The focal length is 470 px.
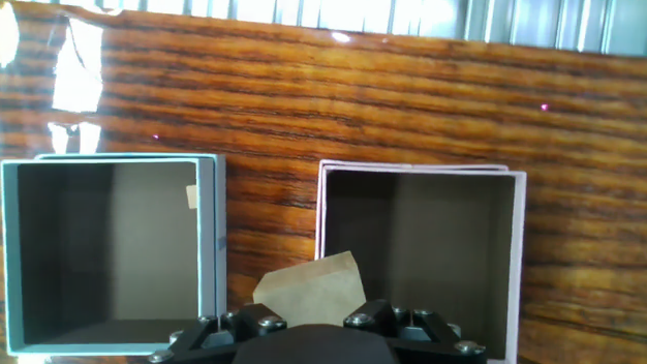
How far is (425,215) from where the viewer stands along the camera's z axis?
1.338ft

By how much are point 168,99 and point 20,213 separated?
147 millimetres

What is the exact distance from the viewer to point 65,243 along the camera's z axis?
0.42 metres

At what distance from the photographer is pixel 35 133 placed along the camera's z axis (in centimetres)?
42.2

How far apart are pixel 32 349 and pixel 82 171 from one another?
0.15m

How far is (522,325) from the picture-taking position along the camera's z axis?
41.6cm

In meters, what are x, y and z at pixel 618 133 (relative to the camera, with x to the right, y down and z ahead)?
(0.253, -0.041, 0.402)

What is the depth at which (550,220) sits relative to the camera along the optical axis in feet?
1.34

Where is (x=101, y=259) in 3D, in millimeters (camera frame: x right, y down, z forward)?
(-198, 69, 420)

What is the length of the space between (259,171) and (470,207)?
18.8 centimetres

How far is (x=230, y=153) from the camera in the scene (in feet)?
1.37

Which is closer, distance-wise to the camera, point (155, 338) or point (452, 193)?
point (155, 338)

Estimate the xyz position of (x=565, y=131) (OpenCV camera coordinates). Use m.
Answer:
(0.209, -0.043, 0.404)

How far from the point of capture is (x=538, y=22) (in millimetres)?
401

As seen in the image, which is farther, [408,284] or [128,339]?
[408,284]

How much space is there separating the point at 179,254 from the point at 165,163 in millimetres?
82

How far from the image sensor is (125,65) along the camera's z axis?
416 millimetres

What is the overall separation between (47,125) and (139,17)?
0.420 feet

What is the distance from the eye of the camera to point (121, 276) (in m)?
0.42

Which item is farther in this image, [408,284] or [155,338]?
[408,284]

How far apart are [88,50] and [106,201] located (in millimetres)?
135
